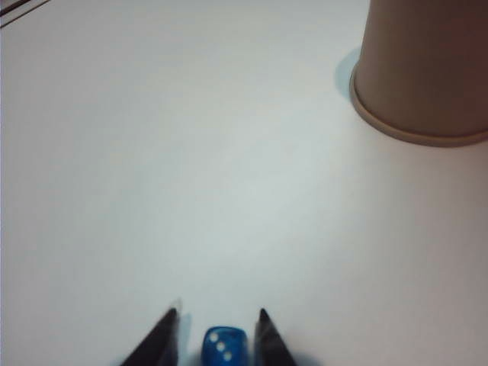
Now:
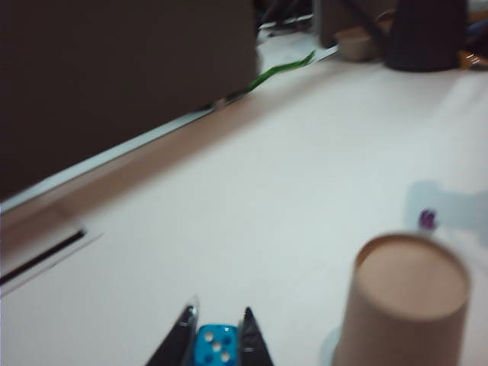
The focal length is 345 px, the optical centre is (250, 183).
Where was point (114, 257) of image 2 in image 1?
[69, 14]
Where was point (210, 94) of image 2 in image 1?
out of view
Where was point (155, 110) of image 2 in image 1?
out of view
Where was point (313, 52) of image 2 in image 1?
out of view
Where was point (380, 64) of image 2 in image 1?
out of view
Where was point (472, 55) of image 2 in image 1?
out of view
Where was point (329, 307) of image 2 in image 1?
[344, 33]
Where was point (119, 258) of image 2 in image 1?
[75, 15]
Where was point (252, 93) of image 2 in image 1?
out of view
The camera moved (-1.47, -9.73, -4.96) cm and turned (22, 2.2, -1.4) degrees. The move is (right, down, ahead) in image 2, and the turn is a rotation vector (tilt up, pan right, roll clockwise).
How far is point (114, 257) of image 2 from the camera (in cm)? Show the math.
Match in image 1: (69, 14)
Lens distortion: small
Without the rotation = (69, 14) rotated by (-22, -2.2, 1.4) degrees = (74, 153)
Shift in y = 153 - 257 = -104 px
Pixels from centre = 153 - 183 = -30 px
Depth = (focal length * move down - pixels from centre * move ahead) / shift = (345 * (-9.73) - (-30) * (-4.96)) / (-104) = (-3356.85 - 148.8) / (-104) = -3505.65 / (-104) = 33.7 cm
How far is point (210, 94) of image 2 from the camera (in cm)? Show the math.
Match in image 1: out of view, so can't triangulate
Depth: about 59.3 cm
